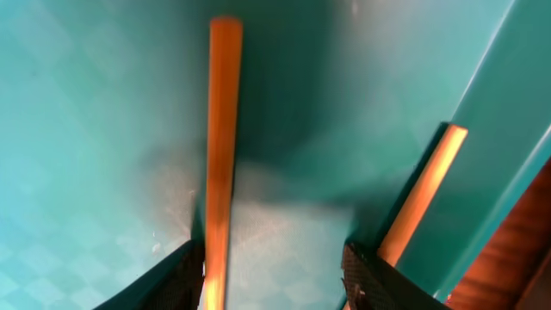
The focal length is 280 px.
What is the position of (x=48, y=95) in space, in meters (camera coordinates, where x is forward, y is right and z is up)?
(0.076, -0.062, 0.016)

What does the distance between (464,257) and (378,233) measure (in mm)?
24

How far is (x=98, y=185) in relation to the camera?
3.44 inches

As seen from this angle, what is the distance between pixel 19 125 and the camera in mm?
80

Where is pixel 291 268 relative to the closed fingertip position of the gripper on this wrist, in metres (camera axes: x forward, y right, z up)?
(0.004, 0.007, -0.006)

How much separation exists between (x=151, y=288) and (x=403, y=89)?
78 mm

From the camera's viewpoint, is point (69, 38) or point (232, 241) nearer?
point (69, 38)

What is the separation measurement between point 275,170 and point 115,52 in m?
0.053

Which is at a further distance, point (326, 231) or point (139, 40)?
point (326, 231)

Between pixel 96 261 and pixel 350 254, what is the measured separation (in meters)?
0.089

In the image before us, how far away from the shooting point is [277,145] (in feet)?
0.264

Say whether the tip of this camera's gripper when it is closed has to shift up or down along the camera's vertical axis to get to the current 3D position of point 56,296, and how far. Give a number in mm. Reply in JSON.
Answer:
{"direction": "down", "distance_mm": 21}

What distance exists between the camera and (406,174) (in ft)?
0.271

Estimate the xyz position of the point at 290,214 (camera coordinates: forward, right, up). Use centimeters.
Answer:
(9.0, 0.6, -2.0)

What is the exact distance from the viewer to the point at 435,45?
2.67 inches

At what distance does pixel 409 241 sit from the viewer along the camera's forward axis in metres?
0.088

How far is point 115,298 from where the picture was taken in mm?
58

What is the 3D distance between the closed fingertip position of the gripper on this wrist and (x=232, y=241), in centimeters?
1.5

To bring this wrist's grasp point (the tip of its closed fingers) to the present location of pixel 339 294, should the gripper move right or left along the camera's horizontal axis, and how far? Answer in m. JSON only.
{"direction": "right", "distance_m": 0.025}

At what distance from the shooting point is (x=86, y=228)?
0.309ft

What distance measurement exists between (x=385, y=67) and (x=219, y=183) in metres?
0.055

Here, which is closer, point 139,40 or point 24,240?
point 139,40

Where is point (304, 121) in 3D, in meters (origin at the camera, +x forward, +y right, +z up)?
(0.077, 0.009, 0.009)

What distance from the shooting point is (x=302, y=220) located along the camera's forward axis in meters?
0.091

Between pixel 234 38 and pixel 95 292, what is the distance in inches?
4.24
